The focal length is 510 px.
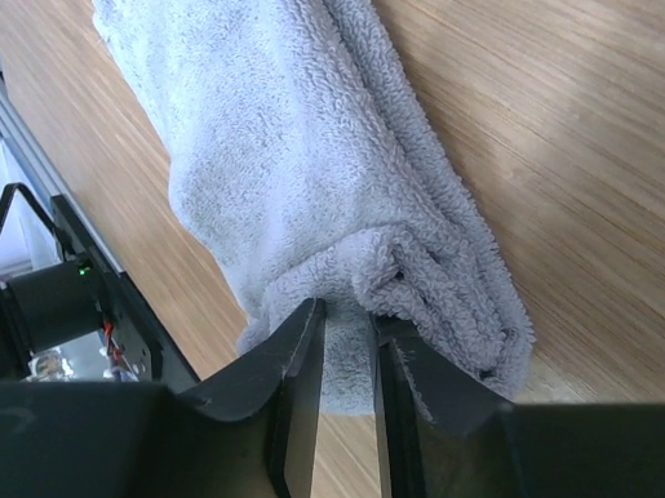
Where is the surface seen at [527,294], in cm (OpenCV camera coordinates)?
(4.8, 1.1, 12.1)

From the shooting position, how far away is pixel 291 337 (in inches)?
4.13

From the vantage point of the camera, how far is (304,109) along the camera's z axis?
0.138 m

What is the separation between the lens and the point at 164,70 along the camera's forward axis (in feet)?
0.624

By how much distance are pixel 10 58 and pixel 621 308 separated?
1.732 feet

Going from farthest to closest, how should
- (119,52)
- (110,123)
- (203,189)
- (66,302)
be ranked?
(66,302) → (110,123) → (119,52) → (203,189)

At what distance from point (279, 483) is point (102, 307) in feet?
1.262

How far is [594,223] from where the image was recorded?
10.3cm

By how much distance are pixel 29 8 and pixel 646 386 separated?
17.23 inches

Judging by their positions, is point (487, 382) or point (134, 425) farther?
point (487, 382)

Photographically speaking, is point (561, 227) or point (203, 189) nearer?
point (561, 227)

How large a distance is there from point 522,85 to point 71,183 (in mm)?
421

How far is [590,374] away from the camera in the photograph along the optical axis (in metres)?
0.115

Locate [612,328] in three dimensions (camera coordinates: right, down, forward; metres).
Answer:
(0.061, 0.017, 0.107)

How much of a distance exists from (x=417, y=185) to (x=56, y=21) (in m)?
0.316

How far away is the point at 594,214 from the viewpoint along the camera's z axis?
0.102 meters

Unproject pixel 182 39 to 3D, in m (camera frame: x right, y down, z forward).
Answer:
(-0.051, -0.072, 0.174)

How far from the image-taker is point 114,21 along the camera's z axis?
210 mm

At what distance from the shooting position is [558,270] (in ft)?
0.371

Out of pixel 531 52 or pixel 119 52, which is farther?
pixel 119 52

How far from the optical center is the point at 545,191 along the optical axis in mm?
109

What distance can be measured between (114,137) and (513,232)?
273 millimetres

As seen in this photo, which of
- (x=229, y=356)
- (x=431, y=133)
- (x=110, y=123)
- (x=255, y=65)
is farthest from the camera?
(x=110, y=123)
